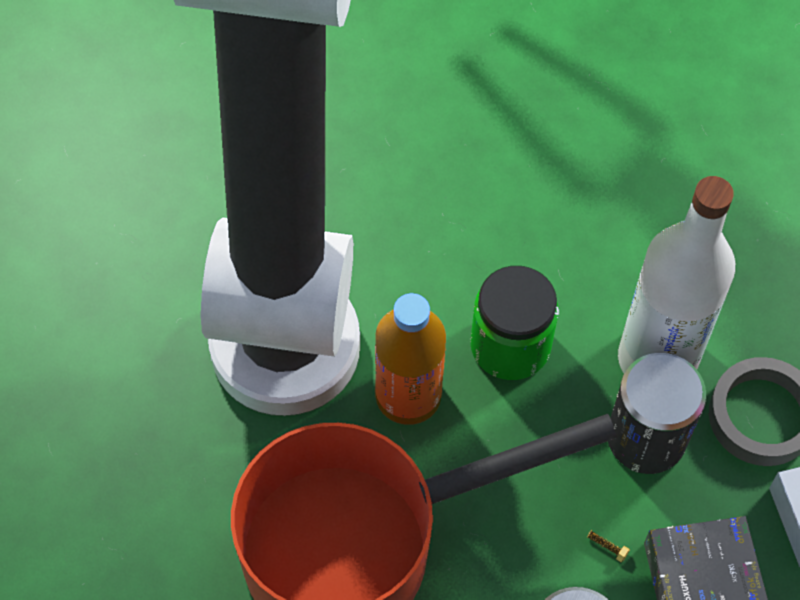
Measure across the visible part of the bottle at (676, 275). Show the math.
Real size: about 7.3 cm
Endpoints: (643, 266), (727, 291)
Size in pixels = sqrt((727 - 643)^2 + (291 - 266)^2) = 88 px
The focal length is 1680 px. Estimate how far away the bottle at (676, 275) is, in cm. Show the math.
Distance from the camera = focal length * real size / size in pixels = 1680 * 7.3 / 88 = 139.4 cm
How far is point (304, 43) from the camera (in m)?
1.208
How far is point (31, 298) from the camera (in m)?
1.615
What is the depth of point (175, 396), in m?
1.569
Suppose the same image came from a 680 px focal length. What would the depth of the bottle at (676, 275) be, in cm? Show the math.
Distance from the camera = focal length * real size / size in pixels = 680 * 7.3 / 88 = 56.4 cm
